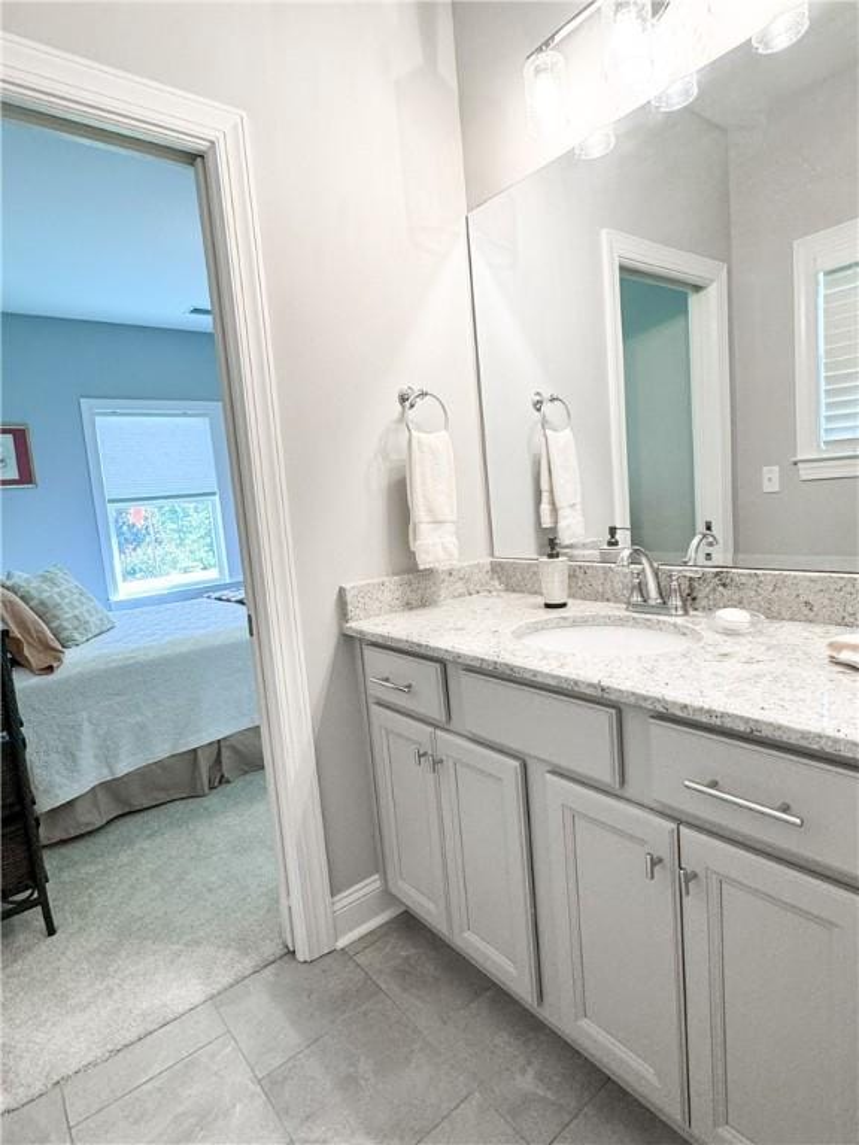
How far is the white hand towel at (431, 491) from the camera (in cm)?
175.1
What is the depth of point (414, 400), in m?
1.81
